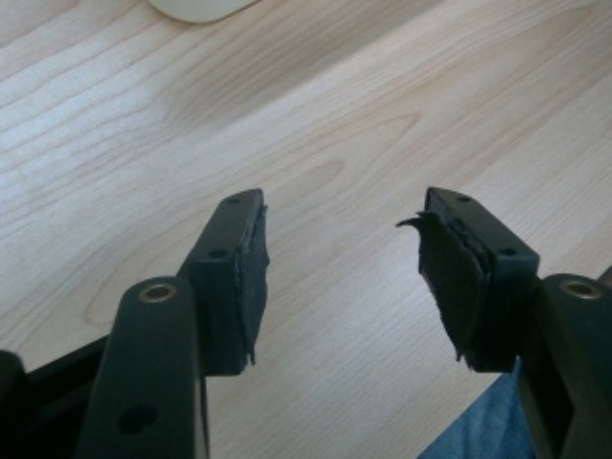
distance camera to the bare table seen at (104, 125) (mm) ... 174
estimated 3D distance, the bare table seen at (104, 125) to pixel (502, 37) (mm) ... 209
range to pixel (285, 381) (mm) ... 174
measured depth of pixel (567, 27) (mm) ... 238
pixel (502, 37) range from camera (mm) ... 226
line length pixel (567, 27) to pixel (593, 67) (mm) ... 28
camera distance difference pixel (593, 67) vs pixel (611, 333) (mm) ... 174
